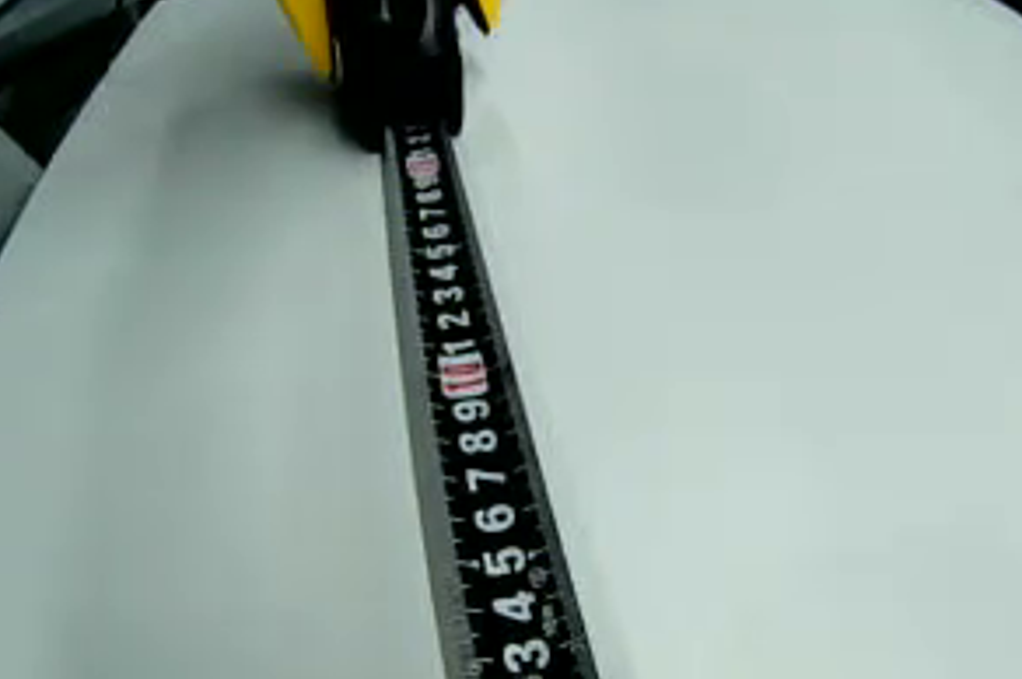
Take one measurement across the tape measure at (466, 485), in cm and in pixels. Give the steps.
True span ≈ 2.6 cm
Opposite edges: (423, 498), (537, 466)
Span in the image = √((537 - 423)² + (498 - 466)²) = 118 px
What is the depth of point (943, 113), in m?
0.27
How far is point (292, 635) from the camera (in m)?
0.14
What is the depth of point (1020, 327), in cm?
18.9
